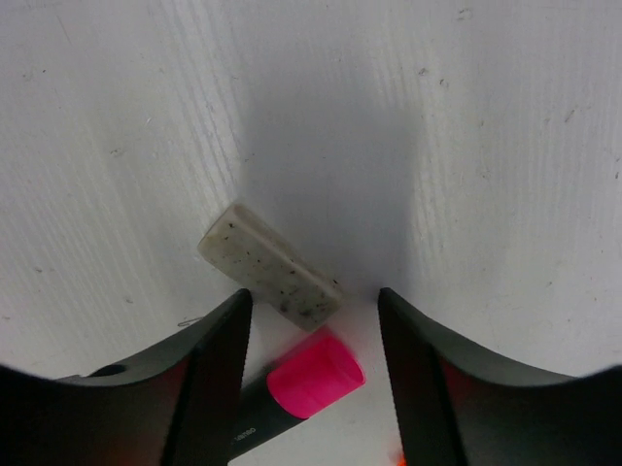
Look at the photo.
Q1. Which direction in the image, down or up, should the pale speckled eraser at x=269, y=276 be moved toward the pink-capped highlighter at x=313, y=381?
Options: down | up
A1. down

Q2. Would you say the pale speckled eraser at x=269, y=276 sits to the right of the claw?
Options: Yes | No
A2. No

